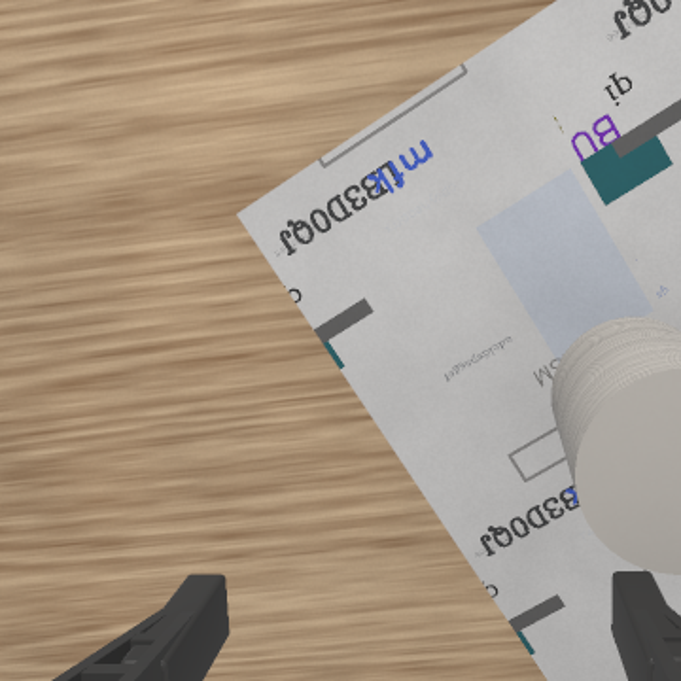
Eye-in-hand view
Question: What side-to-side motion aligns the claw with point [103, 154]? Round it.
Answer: 8 cm to the left.

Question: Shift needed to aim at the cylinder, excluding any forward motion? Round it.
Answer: 4 cm to the right; 3 cm up.

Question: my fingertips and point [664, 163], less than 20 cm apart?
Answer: Yes.

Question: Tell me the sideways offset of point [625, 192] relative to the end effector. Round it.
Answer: 4 cm to the right.

